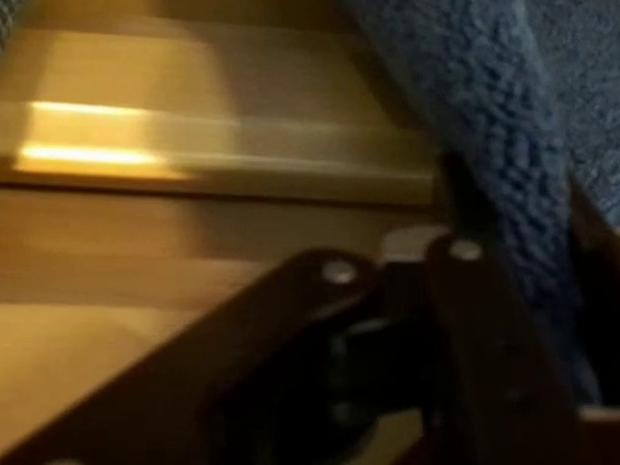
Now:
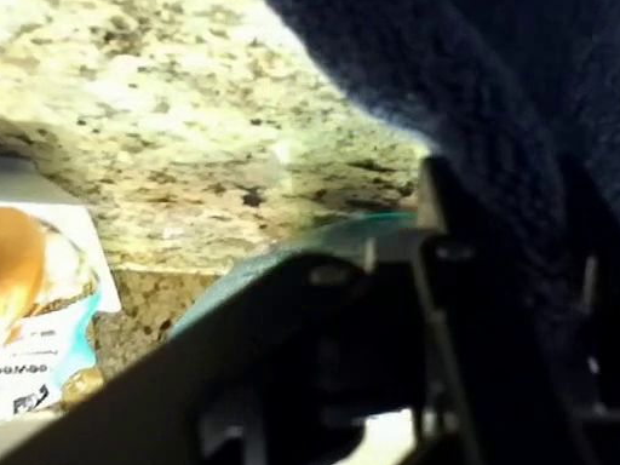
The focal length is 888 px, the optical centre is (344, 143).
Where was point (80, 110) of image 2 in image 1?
out of view
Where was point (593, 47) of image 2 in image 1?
moved
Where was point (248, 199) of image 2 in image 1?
out of view
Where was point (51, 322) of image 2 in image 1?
out of view
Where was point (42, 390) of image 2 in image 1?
out of view
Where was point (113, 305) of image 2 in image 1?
out of view
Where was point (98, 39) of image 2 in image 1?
out of view
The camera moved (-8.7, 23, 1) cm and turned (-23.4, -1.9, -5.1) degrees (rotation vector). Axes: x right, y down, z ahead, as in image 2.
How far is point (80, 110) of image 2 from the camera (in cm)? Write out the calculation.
Same point in image 1: out of view, so can't triangulate
Depth ≈ 36.1 cm
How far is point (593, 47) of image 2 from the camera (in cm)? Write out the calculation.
Same point in image 1: it moved, so can't triangulate
Depth ≈ 16.6 cm
